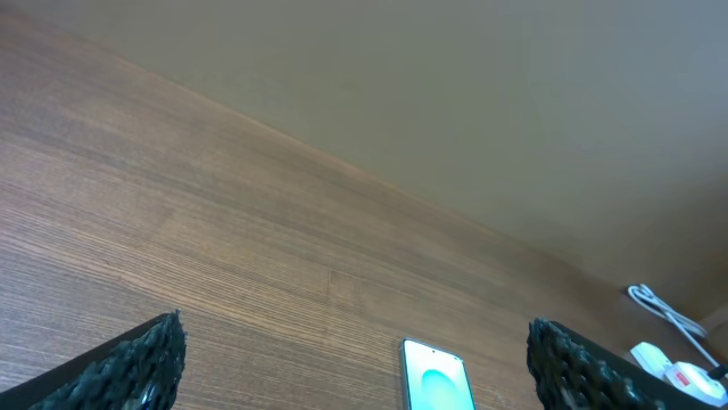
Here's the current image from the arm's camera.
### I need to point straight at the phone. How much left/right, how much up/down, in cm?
Right by 6.3 centimetres / down by 21.0 centimetres.

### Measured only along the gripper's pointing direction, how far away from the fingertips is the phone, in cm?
14.8 centimetres.

